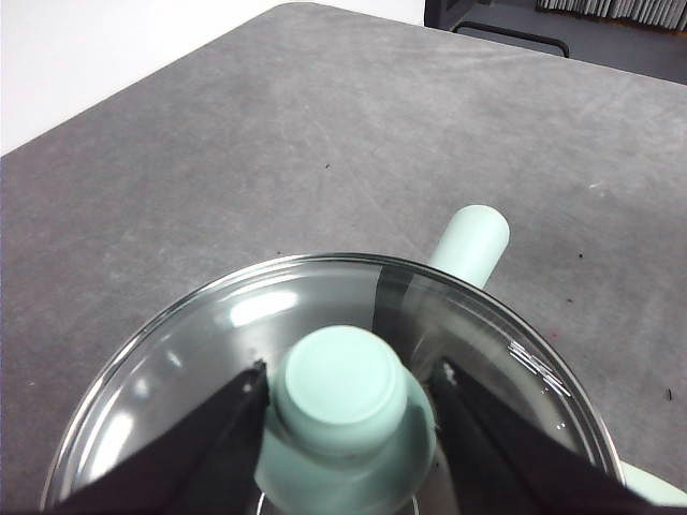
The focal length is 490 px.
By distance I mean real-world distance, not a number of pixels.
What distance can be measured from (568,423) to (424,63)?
1.885 ft

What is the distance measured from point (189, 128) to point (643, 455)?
0.486m

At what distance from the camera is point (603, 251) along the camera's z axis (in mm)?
403

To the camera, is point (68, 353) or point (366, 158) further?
point (366, 158)

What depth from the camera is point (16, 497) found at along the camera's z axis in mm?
264

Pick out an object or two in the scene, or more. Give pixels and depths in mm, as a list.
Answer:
- lid knob (341, 378): 111 mm

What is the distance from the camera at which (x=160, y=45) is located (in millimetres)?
601

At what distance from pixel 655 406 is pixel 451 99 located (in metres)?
0.393

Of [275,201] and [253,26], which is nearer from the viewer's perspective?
[275,201]

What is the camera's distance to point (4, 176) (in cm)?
45.8

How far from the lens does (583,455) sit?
145mm

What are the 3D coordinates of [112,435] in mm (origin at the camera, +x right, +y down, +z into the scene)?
(-72, 53, 147)

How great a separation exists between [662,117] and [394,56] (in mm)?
329

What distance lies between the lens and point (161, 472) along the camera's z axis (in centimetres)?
7.5

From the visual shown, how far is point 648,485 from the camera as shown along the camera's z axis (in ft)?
0.723

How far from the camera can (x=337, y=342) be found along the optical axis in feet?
0.384

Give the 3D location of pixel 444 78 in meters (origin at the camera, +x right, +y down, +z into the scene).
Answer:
(0.116, -0.224, 0.610)

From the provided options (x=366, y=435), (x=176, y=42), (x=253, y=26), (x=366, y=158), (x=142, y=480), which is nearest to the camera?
(x=142, y=480)
